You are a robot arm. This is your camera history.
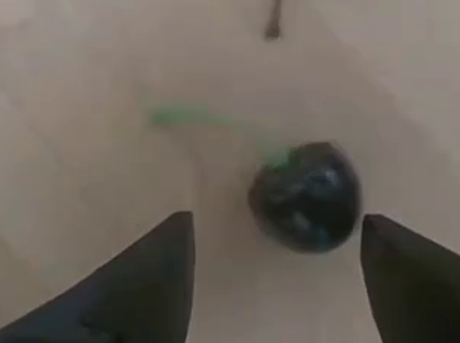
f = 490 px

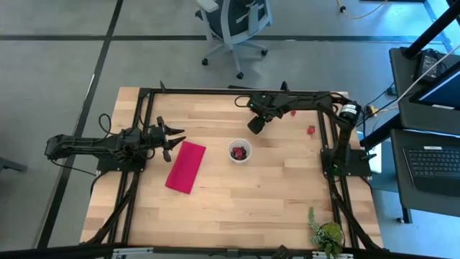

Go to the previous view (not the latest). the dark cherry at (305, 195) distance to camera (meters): 0.116
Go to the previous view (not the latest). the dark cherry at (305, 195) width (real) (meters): 0.027
